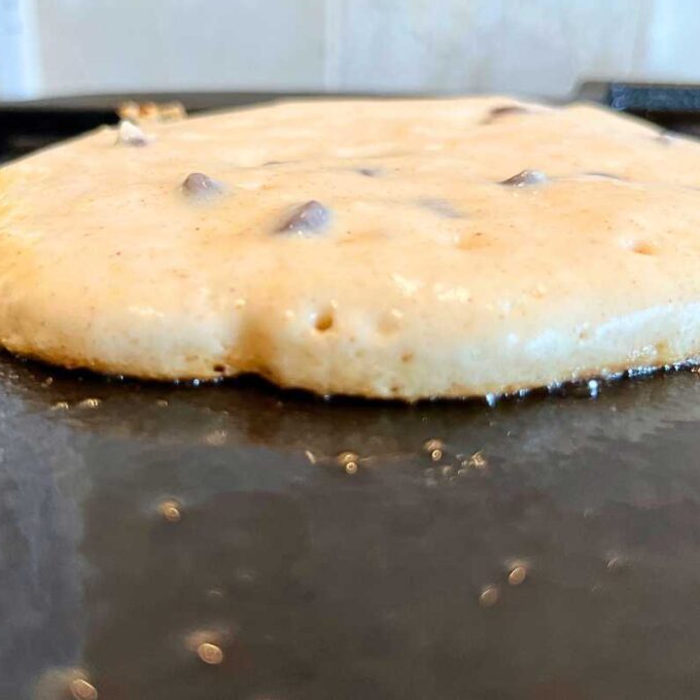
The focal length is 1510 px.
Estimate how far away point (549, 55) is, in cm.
75.9
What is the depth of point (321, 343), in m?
0.425
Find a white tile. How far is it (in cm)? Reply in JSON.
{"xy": [482, 26], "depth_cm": 75.3}
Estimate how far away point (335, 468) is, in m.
0.407
